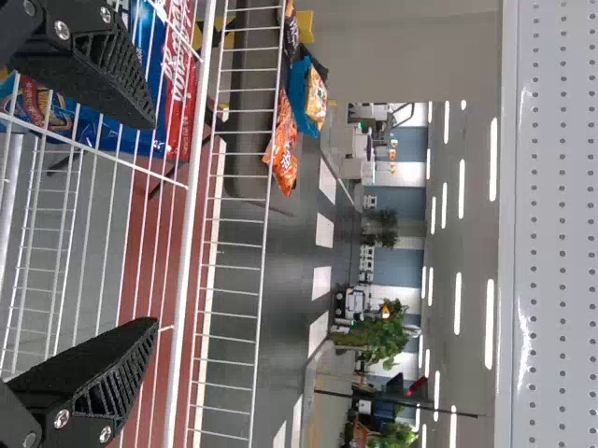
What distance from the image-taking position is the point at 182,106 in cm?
43.1

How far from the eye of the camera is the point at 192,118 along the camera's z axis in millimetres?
452

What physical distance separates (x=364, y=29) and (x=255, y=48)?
686 mm

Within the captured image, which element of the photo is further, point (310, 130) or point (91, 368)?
point (310, 130)

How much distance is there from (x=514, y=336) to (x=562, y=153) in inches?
7.28

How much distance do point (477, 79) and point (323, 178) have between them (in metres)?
4.622

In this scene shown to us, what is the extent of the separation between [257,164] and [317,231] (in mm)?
4859

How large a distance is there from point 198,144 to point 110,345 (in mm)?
345

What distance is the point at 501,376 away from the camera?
1.127 feet

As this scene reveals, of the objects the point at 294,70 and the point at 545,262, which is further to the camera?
the point at 294,70

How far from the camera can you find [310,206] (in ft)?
18.123

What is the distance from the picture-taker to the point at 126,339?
14.2 centimetres

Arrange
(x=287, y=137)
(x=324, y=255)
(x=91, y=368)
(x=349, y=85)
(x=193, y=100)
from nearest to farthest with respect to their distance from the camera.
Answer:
1. (x=91, y=368)
2. (x=193, y=100)
3. (x=287, y=137)
4. (x=349, y=85)
5. (x=324, y=255)

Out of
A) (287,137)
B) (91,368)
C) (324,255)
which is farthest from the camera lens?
(324,255)

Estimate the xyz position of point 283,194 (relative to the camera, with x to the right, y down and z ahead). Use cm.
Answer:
(-7.7, -10.8, 146.7)

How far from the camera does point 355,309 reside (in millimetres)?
8205

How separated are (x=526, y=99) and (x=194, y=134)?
36.5 cm

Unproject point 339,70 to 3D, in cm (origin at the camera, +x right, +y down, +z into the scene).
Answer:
(18.4, -76.6, 185.1)

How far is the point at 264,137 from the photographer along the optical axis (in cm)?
119.8

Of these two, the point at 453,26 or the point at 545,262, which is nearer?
the point at 545,262

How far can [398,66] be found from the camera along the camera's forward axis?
176.5cm

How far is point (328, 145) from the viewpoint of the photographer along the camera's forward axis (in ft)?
20.602

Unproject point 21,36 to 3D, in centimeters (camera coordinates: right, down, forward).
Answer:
(-7.2, -4.7, 9.3)
